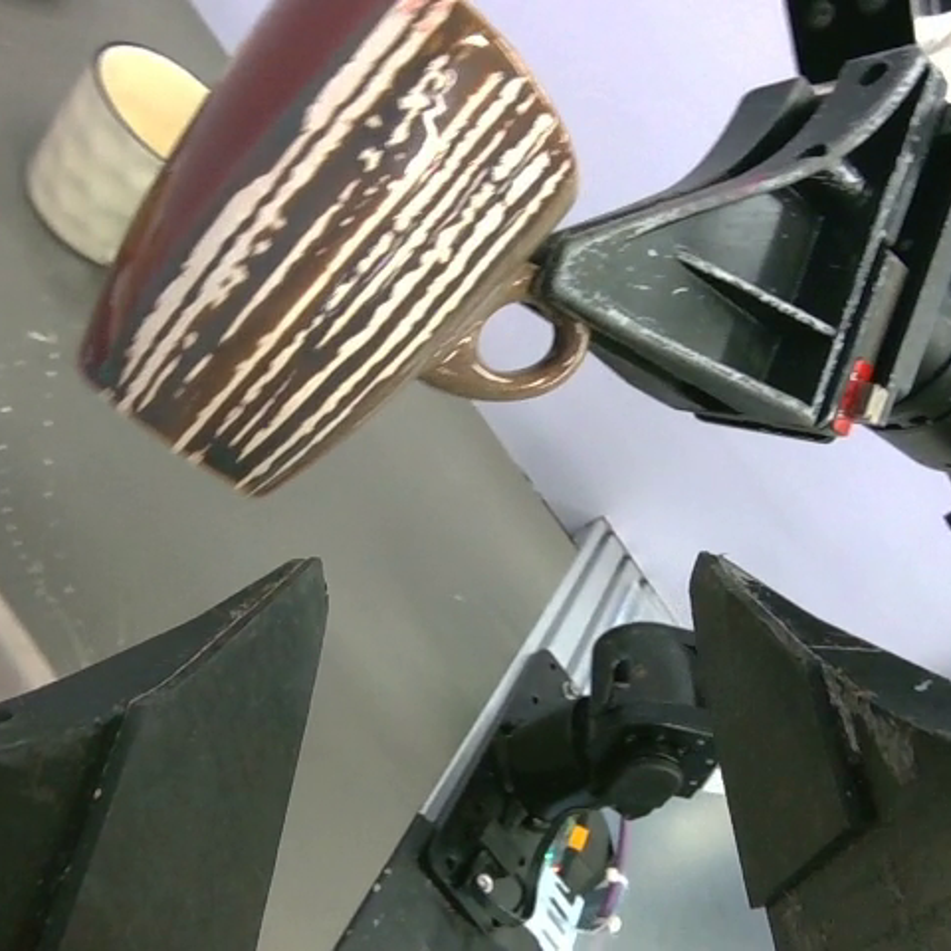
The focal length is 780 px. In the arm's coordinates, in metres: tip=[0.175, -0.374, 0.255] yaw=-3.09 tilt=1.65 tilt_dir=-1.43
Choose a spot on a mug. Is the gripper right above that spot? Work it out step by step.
Mug: at (359, 193)
Spot straight below the gripper: (2, 879)
Error right in the picture ≈ -0.063 m (as if seen from straight overhead; perspective puts the point's pixel right of the landing spot)
Error up in the picture ≈ 0.026 m
Picture right, in the arm's axes = (cos(yaw), sin(yaw)) = (cos(-3.09), sin(-3.09)) = (-0.999, -0.052)
Picture up, in the arm's axes = (-sin(yaw), cos(yaw)) = (0.052, -0.999)
Move = error right * picture right + error up * picture up = -0.063 * (-0.999, -0.052) + 0.026 * (0.052, -0.999) = (0.064, -0.023) m
Goal = tip + move = (0.175, -0.374) + (0.064, -0.023) = (0.239, -0.397) m
Distance to move = sqrt(0.064^2 + (-0.023)^2) = 0.068 m
Lined up (within 0.02 m)? 0.068 >= 0.02, so no
